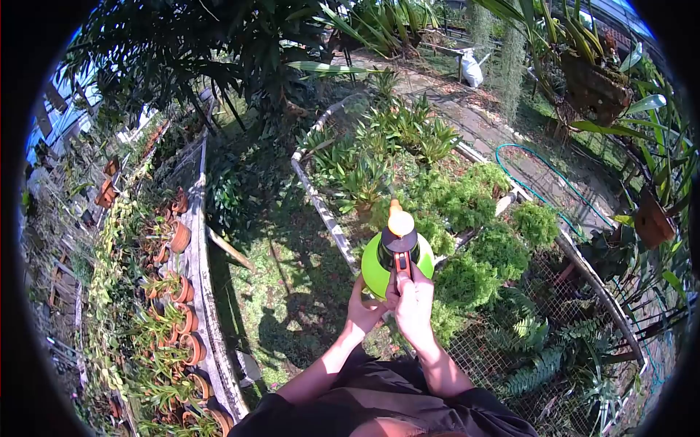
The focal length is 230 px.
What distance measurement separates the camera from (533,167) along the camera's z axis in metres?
1.678

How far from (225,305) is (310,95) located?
199.6 centimetres

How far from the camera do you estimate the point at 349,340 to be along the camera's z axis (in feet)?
1.351

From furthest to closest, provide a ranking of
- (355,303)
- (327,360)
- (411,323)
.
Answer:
(355,303) → (327,360) → (411,323)

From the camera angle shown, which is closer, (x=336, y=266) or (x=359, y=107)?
(x=359, y=107)

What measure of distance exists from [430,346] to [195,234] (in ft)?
4.478

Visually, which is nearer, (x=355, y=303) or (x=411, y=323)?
(x=411, y=323)

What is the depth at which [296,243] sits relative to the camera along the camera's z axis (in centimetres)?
182.1

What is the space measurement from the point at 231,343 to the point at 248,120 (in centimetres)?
296.2

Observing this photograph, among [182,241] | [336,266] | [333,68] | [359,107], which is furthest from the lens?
[336,266]

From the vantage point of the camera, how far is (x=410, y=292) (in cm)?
28.1

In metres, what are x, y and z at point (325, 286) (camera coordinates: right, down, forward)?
(-0.276, 0.461, 1.576)

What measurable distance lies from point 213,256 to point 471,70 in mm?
3944

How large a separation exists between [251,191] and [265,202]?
222mm

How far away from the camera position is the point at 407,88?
256.5 cm

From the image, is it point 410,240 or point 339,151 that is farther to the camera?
point 339,151

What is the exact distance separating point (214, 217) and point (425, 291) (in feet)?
7.078

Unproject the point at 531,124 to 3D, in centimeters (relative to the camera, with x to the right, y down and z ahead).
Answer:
(204.5, -120.2, 194.5)

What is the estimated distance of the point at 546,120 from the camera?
196.7 cm

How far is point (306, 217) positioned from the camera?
1.942 metres

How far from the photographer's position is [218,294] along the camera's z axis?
164.2 cm

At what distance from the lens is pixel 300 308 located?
4.923 ft

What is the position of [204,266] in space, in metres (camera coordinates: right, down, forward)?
(-0.861, 0.233, 0.985)
